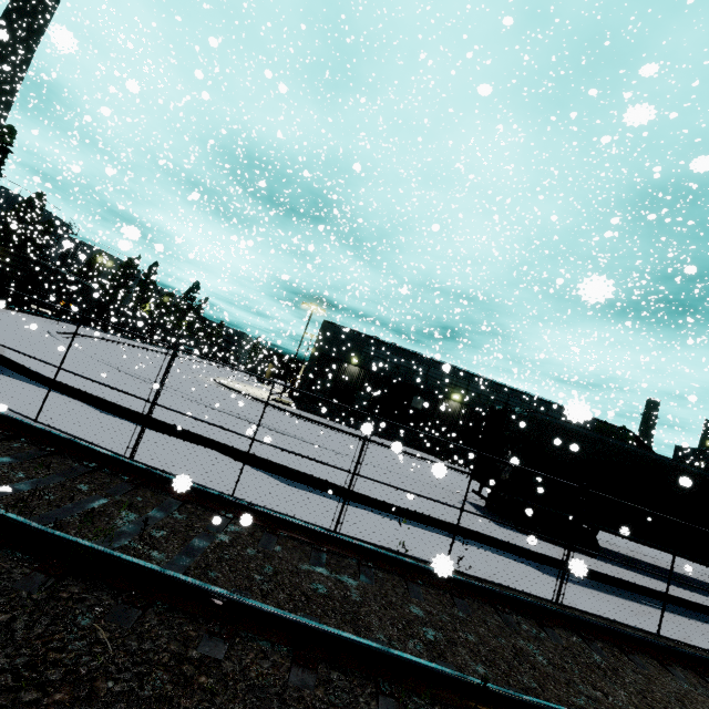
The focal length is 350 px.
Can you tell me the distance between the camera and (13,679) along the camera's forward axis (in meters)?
2.05

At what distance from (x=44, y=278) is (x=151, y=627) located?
1680 inches

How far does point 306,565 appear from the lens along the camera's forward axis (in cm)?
438

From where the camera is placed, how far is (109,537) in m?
3.58

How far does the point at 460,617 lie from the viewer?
4.41 metres

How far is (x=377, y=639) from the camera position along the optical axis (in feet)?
11.2

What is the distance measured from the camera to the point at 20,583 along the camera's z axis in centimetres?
262

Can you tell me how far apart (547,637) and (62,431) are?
820 cm

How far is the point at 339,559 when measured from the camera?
482 cm

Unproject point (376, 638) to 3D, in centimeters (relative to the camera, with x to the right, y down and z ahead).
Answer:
(21, 276, 344)

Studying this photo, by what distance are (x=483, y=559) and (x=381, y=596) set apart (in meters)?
4.26

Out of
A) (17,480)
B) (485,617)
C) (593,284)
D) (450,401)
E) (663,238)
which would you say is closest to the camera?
(593,284)

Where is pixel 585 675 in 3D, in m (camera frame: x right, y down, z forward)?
(2.66, 3.70, 4.09)

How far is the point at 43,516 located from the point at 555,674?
223 inches

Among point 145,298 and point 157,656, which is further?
point 145,298

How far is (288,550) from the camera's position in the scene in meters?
4.61

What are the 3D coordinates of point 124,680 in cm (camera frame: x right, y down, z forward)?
(-145, 205, 223)

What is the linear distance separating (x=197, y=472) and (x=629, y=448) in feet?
41.4

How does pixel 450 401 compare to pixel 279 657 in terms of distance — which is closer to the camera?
pixel 279 657

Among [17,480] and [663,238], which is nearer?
[17,480]

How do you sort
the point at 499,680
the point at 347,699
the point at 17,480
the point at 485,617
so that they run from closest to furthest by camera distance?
the point at 347,699, the point at 499,680, the point at 17,480, the point at 485,617

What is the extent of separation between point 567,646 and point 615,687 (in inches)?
23.9

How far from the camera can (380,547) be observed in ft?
19.7
